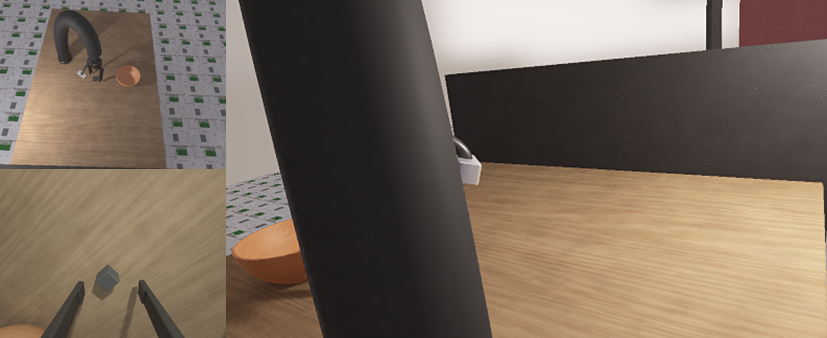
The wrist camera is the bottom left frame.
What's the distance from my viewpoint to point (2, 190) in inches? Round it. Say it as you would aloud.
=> four inches
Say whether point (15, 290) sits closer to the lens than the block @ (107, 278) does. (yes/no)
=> no
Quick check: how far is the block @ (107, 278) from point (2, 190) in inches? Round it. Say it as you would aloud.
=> six inches
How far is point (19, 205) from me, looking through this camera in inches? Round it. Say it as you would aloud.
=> five inches
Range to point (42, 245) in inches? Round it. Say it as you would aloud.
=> five inches
